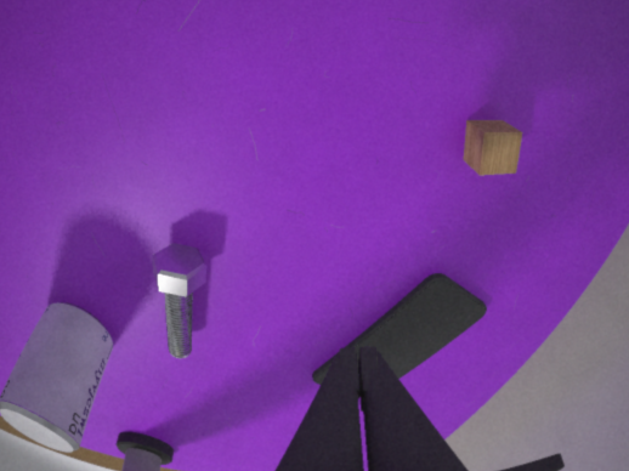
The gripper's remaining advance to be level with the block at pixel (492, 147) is 3.2 inches.
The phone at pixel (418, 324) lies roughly 5.8 inches from the fingertips.
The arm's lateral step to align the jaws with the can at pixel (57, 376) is 8.2 inches left.
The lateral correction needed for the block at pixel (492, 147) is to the right.
